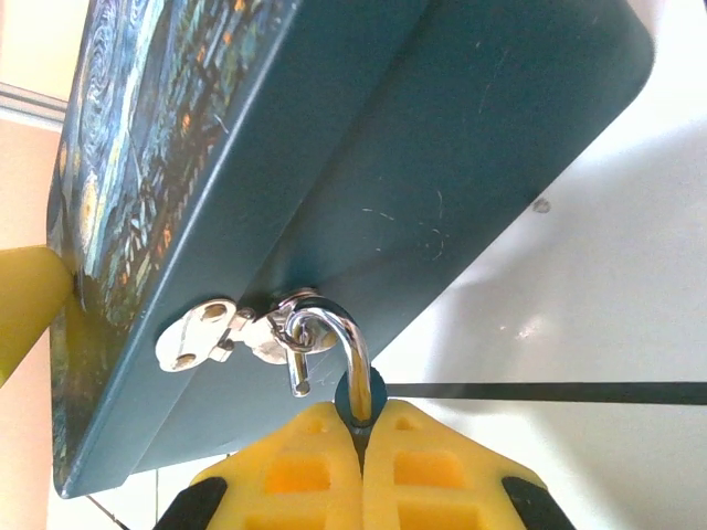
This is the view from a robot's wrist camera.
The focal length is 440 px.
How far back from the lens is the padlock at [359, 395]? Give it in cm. 8.4 centimeters or so.
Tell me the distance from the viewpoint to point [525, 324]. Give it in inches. Point [525, 324] sits about 4.0 inches away.
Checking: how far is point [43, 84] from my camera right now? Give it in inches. 25.3 inches from the camera.
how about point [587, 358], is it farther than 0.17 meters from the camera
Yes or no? no
